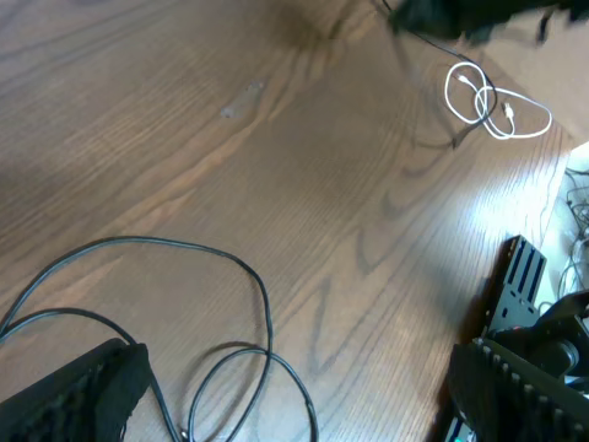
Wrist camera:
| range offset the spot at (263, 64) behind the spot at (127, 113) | 10.3 cm. |
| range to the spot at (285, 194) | 48.8 cm. |
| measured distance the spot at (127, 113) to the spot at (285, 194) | 20.1 cm. |
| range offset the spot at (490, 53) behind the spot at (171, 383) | 41.1 cm. |
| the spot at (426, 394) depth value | 46.4 cm. |
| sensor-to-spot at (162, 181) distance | 43.4 cm. |
